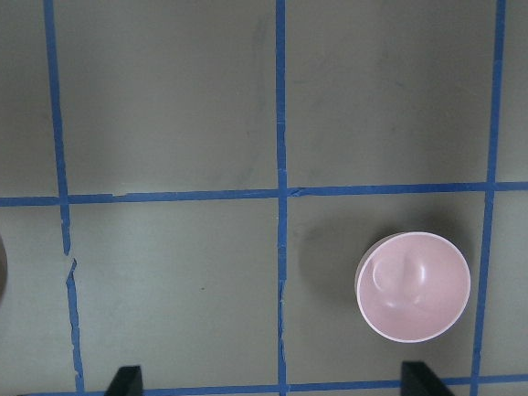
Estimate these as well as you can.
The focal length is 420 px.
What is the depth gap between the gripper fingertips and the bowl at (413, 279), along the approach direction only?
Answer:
I'd say 0.328 metres.
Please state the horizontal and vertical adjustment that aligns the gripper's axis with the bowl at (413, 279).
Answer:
Shift 0.188 metres to the right and 0.044 metres down.
